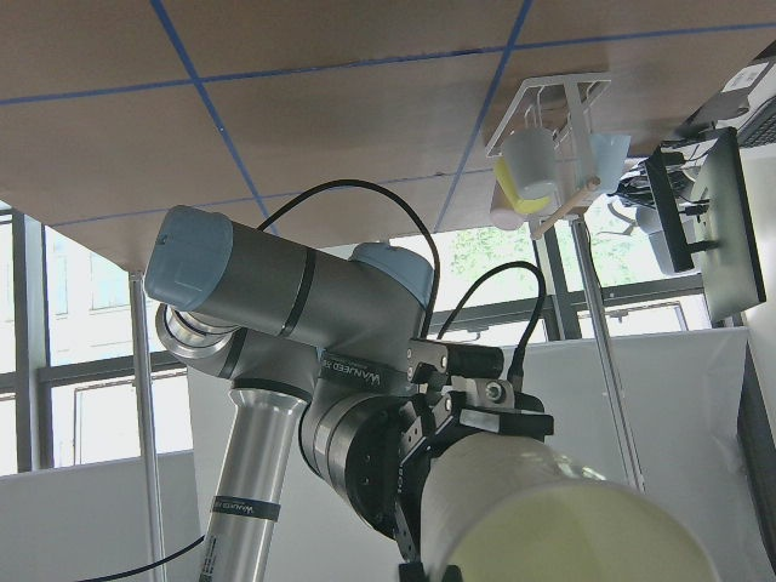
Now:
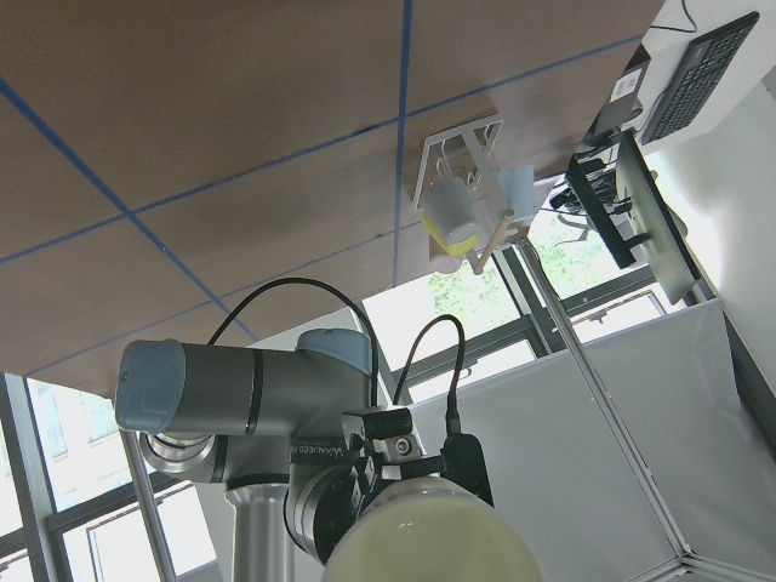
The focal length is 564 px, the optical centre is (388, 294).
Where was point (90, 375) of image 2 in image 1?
[113, 242]
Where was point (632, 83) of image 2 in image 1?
[751, 77]
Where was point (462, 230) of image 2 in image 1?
[539, 188]
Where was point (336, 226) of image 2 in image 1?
[400, 151]
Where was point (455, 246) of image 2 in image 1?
[525, 203]
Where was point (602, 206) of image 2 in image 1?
[674, 202]
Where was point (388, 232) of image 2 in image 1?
[450, 173]
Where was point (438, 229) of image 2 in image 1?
[512, 180]
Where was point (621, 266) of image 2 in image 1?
[673, 269]
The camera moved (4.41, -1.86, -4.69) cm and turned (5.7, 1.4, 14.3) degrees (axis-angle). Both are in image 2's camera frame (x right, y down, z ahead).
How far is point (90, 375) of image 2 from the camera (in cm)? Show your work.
Match in image 1: (113, 242)
Lens distortion: small
Corrected for the turn = (113, 242) rotated by (-5.7, -1.4, -14.3) degrees = (98, 370)
Disparity in x = 98 - 90 = 8 px, too small to triangulate
Depth ≈ 125.1 cm
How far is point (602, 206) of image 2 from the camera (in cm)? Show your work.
Match in image 1: (674, 202)
Lens distortion: small
Corrected for the turn = (674, 202) rotated by (-5.7, -1.4, -14.3) degrees = (629, 195)
Disparity in x = 629 - 602 = 27 px
Pixels from centre = 629 - 388 = 241 px
Depth = (focal length × move right - pixels from centre × move ahead) / disparity = (564 × 4.41 - 241 × (-4.69)) / 27 = (2487.24 - (-1130.29)) / 27 = 3617.53 / 27 = 134.0 cm
